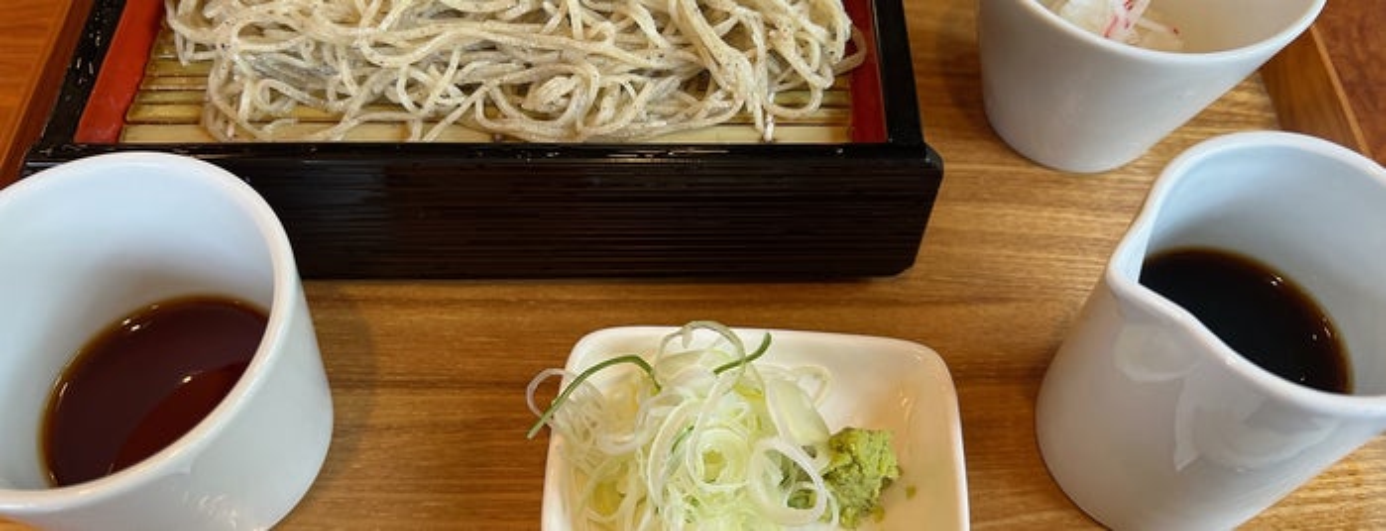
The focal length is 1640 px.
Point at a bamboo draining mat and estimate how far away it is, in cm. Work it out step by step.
Position in the image: (187, 94)
Edges: (133, 106), (847, 129)
Size in the image = sqrt((847 - 133)^2 + (129 - 106)^2) = 714 px
True size: about 18.4 cm
Distance = focal length * true size / size in the image = 1640 * 18.4 / 714 = 42.3 cm
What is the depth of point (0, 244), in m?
0.360
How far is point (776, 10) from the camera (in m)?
0.429
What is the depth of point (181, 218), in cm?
37.6
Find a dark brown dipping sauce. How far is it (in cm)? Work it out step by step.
Position in the image: (145, 385)
Edges: (44, 460), (254, 308)
Size in the image = sqrt((254 - 44)^2 + (460 - 308)^2) = 259 px
True size: about 6.0 cm
Distance = focal length * true size / size in the image = 1640 * 6.0 / 259 = 38.0 cm
